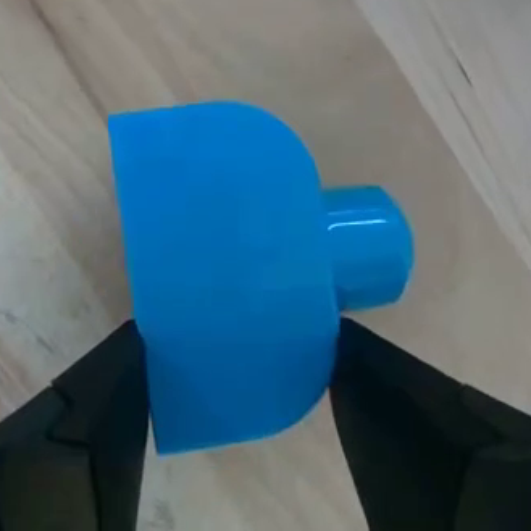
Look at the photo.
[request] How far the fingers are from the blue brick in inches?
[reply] Approximately 0.9 inches
